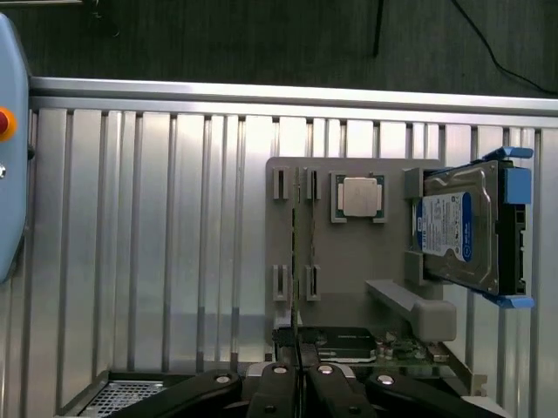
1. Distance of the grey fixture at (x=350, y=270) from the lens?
From where the picture was taken, the grey fixture at (x=350, y=270) is about 39.4 centimetres away.
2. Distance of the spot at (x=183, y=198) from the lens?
From where the picture was taken, the spot at (x=183, y=198) is about 39.7 centimetres away.
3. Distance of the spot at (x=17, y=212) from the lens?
From where the picture was taken, the spot at (x=17, y=212) is about 35.9 centimetres away.
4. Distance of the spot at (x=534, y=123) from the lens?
From where the picture was taken, the spot at (x=534, y=123) is about 41.4 centimetres away.
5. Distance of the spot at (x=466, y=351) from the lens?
From where the picture was taken, the spot at (x=466, y=351) is about 40.8 centimetres away.
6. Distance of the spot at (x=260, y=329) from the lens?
From where the picture was taken, the spot at (x=260, y=329) is about 39.6 centimetres away.
